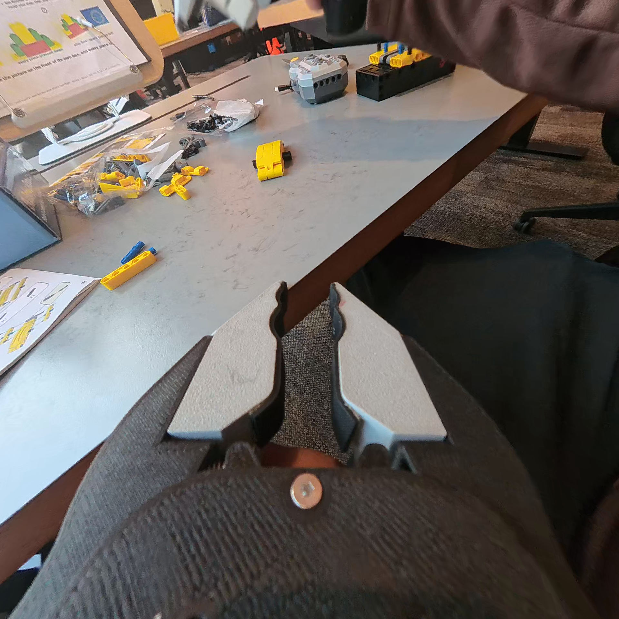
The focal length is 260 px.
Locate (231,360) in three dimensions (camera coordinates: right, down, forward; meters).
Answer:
(-0.025, 0.016, 0.083)

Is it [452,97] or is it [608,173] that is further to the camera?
[608,173]

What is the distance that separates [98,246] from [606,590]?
15.86 inches

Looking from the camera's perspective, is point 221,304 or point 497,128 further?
point 497,128

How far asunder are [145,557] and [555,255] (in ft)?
1.03

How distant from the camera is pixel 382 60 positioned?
1.020 feet

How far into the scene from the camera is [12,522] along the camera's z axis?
0.11m

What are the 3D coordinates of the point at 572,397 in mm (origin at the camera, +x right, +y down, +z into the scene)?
(166, 55, 163)

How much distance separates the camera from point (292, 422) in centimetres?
77.6

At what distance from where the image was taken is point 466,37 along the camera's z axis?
0.17 metres

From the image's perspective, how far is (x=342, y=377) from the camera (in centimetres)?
7.8

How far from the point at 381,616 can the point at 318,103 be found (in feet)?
1.51

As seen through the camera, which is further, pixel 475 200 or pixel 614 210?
pixel 475 200

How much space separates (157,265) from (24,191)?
0.664 feet

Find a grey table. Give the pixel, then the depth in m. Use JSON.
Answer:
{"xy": [335, 187], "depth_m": 0.214}

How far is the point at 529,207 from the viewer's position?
3.519ft

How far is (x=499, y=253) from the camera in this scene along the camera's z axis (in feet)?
0.81

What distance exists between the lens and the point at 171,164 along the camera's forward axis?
28.6cm
